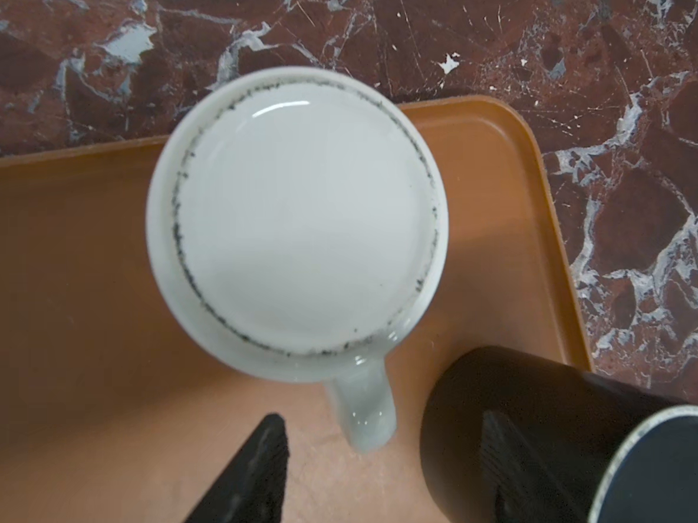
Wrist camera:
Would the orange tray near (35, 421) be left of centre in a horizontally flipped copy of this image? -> No
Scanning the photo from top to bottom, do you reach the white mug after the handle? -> No
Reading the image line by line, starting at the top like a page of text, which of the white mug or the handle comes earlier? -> The white mug
